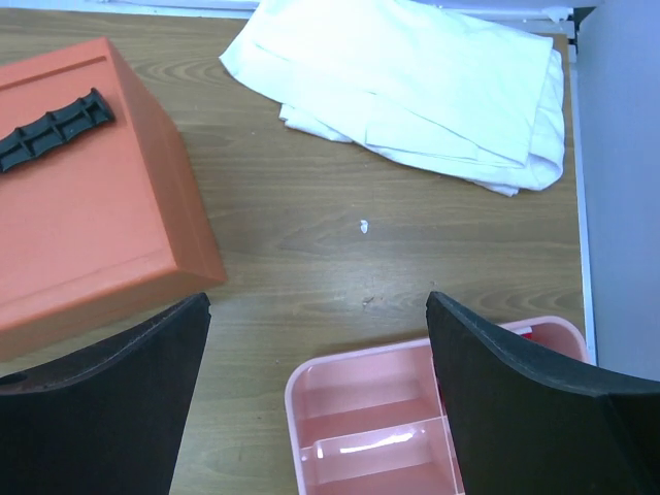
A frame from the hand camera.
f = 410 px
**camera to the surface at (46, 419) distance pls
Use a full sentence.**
The surface at (46, 419) is at a depth of 6.5 cm.

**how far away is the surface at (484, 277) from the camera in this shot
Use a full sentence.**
In this image, the depth of the surface at (484, 277) is roughly 40.0 cm.

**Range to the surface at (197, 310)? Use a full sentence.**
In this image, the depth of the surface at (197, 310) is roughly 13.8 cm.

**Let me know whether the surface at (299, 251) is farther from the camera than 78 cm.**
no

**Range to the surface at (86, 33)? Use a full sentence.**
Measured from the camera, the surface at (86, 33) is 41.5 cm away.

